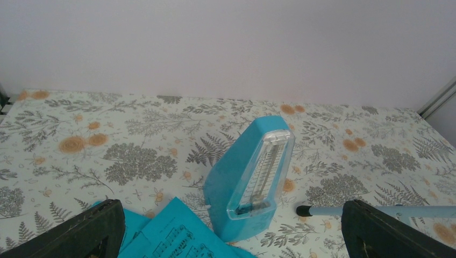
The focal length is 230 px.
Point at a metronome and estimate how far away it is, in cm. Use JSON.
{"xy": [244, 182], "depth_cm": 29.4}
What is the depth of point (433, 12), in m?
0.530
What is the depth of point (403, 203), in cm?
48.6
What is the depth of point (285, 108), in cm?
63.2
